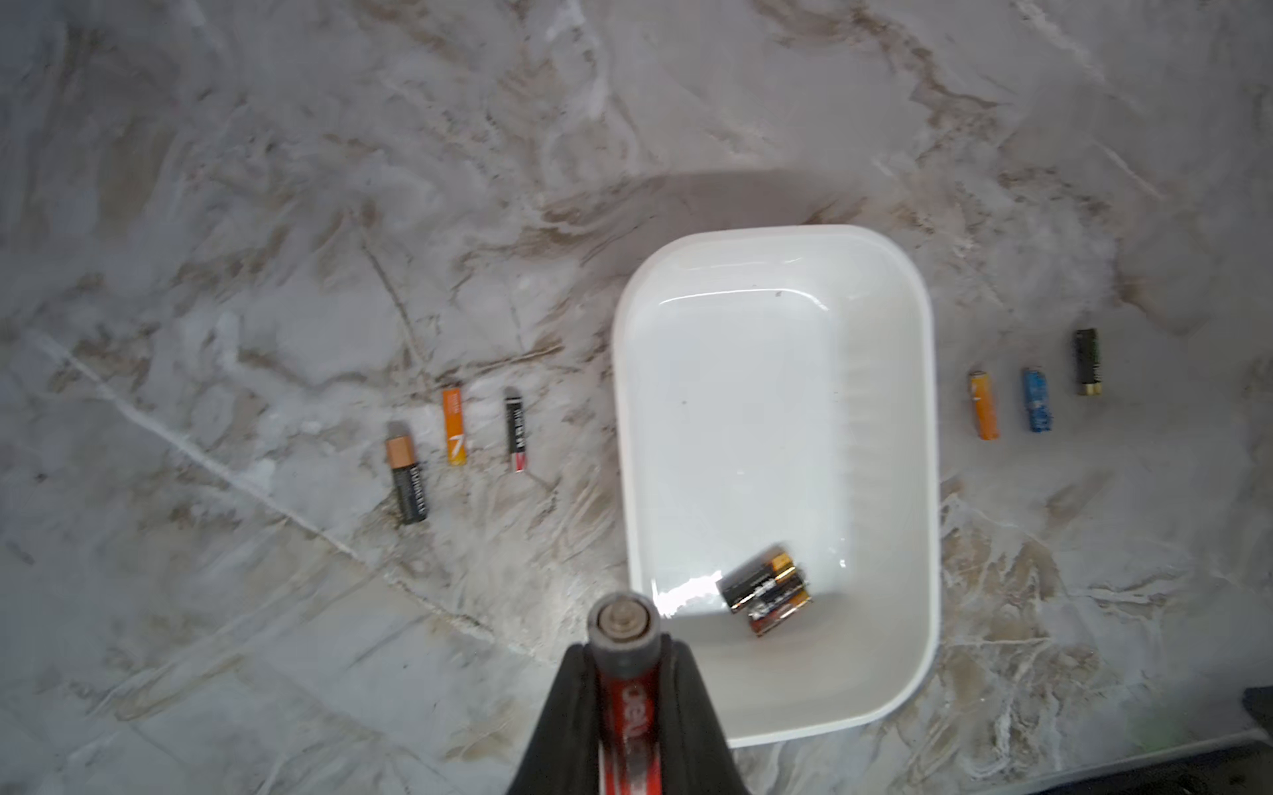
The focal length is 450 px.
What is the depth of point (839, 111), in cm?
28.7
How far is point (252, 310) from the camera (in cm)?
25.2
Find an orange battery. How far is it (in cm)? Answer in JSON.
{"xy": [452, 425], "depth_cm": 26.7}
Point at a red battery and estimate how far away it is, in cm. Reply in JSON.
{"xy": [628, 710], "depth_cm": 8.0}
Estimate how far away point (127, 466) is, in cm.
24.9
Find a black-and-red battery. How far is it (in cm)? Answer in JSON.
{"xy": [515, 428], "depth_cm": 27.3}
